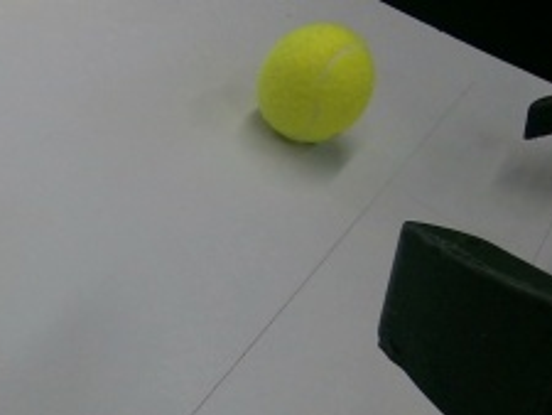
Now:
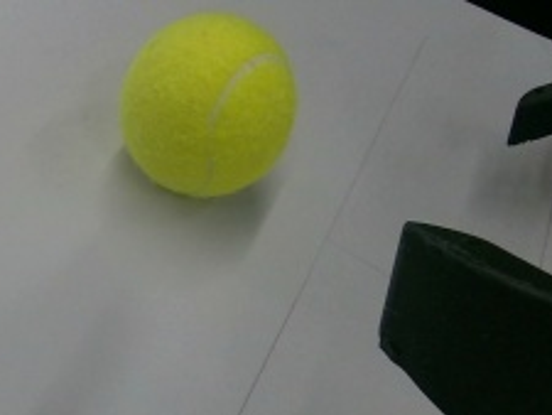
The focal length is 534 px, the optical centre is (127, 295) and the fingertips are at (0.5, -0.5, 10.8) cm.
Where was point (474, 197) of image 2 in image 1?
[498, 181]
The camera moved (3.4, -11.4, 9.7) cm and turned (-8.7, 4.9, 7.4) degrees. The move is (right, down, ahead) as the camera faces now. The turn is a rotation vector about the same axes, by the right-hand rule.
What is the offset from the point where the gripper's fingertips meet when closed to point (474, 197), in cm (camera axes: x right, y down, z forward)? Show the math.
Same point in image 1: (498, 181)
Lens distortion: small
Corrected for the turn = (498, 181) rotated by (8.7, -4.9, -7.4) degrees = (428, 57)
Disparity in y = 57 - 197 = -140 px
Pixels from centre = 57 - 295 = -238 px
Depth = (focal length * move down - pixels from centre * move ahead) / disparity = (534 * (-11.4) - (-238) * 9.7) / (-140) = (-6087.6 - (-2308.6)) / (-140) = -3779 / (-140) = 27.0 cm
Right of the camera: about 17.7 cm
Down from the camera: about -5.0 cm
From the fingertips = (right, down, depth) - fingertips = (17.7, -5.0, 27.0) - (0.5, -0.5, 10.8) = (17.2, -4.5, 16.2) cm
Between the fingers? no
